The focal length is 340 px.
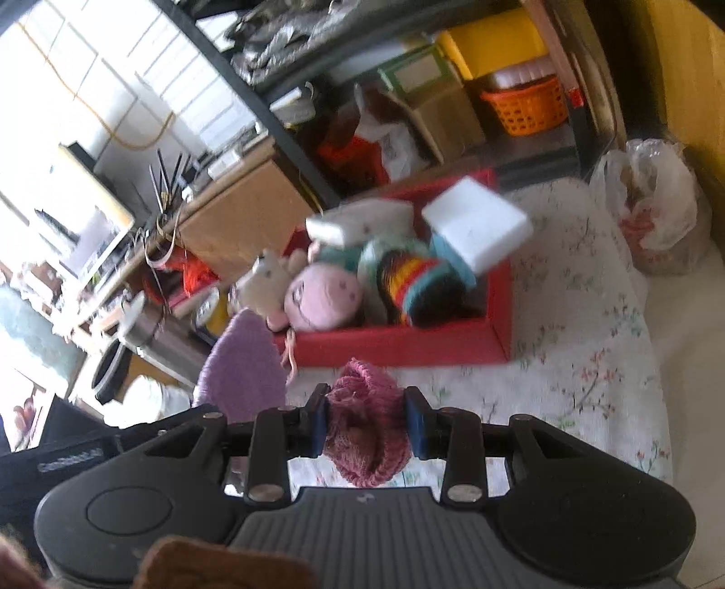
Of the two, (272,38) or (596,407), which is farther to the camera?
(272,38)

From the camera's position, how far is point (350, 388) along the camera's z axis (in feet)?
0.430

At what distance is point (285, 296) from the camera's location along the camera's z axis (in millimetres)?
338

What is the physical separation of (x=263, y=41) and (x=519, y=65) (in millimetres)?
501

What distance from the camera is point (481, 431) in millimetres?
81

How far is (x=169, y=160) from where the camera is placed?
1.002 meters

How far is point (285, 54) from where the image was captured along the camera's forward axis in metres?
0.450

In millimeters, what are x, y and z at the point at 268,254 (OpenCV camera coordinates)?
(-108, -67, 365)

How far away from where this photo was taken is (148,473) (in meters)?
0.053

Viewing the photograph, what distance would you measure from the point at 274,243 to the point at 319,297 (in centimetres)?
60.5

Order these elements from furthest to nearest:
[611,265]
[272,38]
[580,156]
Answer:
1. [580,156]
2. [272,38]
3. [611,265]

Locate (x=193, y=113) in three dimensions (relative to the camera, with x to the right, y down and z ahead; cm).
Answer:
(-54.0, -63.7, 82.5)

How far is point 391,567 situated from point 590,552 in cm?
3.3

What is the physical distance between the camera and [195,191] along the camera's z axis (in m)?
0.785

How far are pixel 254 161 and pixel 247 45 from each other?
26.2 centimetres

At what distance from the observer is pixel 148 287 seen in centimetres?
105.6

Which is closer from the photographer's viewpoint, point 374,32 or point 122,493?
point 122,493

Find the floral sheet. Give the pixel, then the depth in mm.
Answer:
(589, 362), 222 mm
